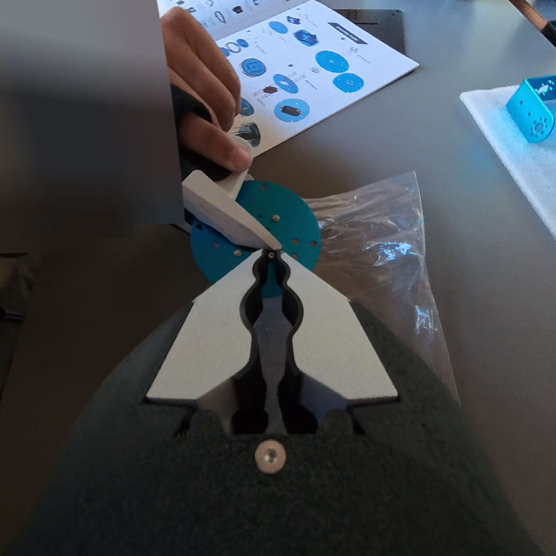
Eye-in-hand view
### So how far away from us is the open booklet at pixel (316, 58) in this picture (centimeters)? Round it.
33 centimeters.

### The open booklet at pixel (316, 58) from the blue bracket at pixel (537, 111), distance (centimeters)? Round it.
I'd say 24 centimeters.

### The blue bracket at pixel (537, 111) or the spot at (372, 304): which one is farther away from the camera?
The blue bracket at pixel (537, 111) is further away.

### Roughly how far is the spot at (477, 117) from the white foam sheet at pixel (514, 154) in the actual scene (centimeters)? Round it.
That's roughly 6 centimeters.

### I want to know how far the white foam sheet at pixel (514, 154) is from the camera. (Unit: centimeters) Round it.
Roughly 25 centimeters.

### Say which is more distant from the camera: the spot at (477, 117) or the spot at (345, 338).
The spot at (477, 117).

